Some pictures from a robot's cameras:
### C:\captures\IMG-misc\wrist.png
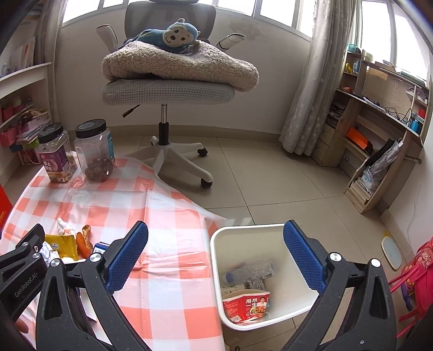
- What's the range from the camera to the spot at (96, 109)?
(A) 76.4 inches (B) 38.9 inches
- (B) 38.9 inches
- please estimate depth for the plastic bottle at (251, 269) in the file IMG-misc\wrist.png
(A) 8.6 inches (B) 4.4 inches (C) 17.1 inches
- (C) 17.1 inches
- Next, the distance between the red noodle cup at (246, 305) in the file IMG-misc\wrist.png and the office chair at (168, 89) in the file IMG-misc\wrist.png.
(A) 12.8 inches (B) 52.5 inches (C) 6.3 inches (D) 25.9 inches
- (D) 25.9 inches
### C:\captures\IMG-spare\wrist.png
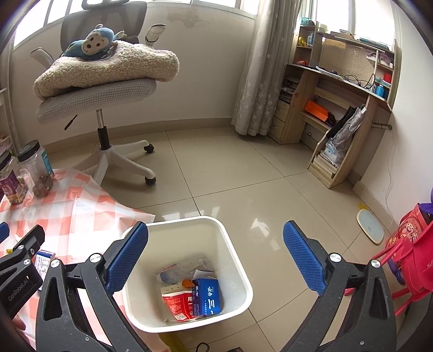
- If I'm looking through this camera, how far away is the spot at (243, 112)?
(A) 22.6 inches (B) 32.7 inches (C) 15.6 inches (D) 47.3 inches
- (D) 47.3 inches
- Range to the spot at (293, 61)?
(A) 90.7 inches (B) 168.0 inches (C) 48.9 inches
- (C) 48.9 inches
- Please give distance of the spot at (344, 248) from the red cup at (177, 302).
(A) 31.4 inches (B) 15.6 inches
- (A) 31.4 inches
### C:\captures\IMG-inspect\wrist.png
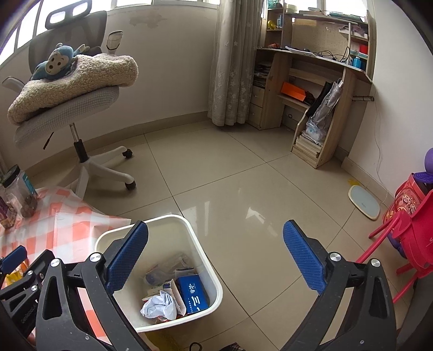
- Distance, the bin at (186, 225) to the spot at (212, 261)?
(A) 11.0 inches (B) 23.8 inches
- (A) 11.0 inches
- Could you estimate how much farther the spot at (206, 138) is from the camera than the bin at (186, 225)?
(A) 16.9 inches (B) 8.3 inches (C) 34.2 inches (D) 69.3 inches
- (C) 34.2 inches
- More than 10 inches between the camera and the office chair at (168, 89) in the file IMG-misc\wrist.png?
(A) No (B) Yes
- (B) Yes
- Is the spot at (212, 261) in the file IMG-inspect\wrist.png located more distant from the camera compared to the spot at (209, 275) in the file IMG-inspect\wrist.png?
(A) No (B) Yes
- (B) Yes
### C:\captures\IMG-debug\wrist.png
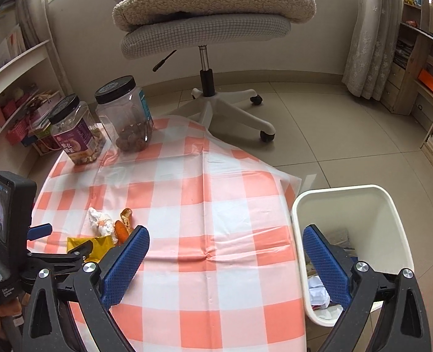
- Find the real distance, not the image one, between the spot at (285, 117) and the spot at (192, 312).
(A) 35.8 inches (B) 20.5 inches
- (A) 35.8 inches
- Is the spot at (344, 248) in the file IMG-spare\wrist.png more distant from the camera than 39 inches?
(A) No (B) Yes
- (A) No
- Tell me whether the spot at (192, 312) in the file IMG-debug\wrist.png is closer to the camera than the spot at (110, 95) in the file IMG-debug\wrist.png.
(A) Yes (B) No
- (A) Yes
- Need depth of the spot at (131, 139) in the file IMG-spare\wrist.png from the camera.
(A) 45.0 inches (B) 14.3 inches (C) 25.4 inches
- (A) 45.0 inches
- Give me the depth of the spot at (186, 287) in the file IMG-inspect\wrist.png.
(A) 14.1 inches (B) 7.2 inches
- (A) 14.1 inches
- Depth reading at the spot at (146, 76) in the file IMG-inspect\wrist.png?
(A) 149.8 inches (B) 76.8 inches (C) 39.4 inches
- (C) 39.4 inches
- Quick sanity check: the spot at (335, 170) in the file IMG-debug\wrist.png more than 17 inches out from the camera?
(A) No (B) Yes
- (B) Yes
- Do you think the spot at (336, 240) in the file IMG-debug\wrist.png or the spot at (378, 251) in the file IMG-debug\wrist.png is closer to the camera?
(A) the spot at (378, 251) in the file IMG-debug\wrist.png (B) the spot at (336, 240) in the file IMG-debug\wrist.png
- (A) the spot at (378, 251) in the file IMG-debug\wrist.png
